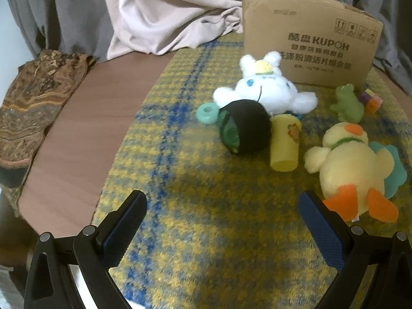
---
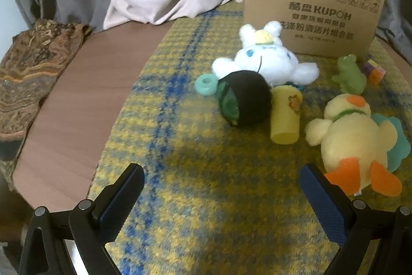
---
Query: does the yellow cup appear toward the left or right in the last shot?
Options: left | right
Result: right
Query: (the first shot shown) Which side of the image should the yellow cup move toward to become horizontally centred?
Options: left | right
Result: left
